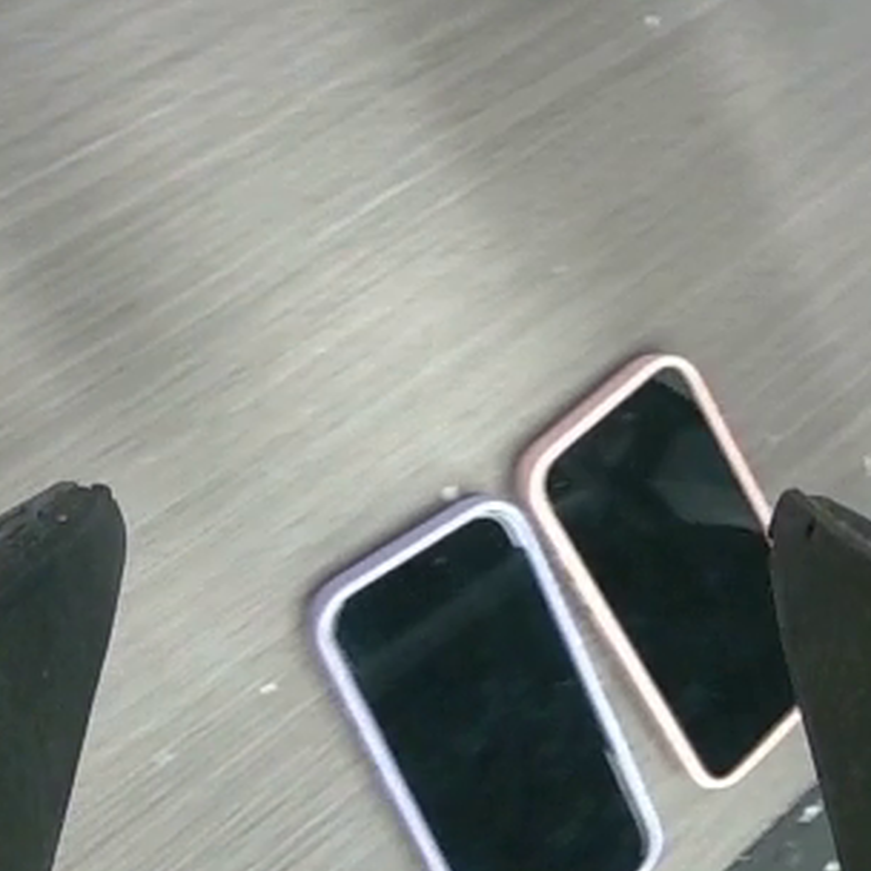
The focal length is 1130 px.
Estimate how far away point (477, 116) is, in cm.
35.2
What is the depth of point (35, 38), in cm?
29.0
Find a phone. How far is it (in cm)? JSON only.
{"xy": [445, 637], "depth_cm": 34.7}
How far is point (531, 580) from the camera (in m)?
0.36
